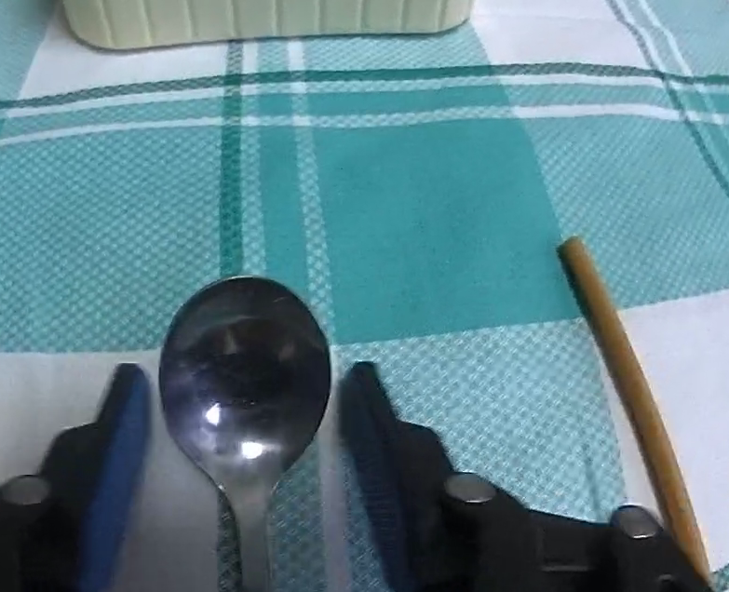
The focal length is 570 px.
The depth of the spot at (98, 316) is 129mm.
The distance from the camera to the spot at (466, 293) is 145mm.
In camera coordinates, the spot at (339, 55) has a depth of 186mm.
Seen from the camera, the spot at (273, 573) lies at a depth of 107mm.
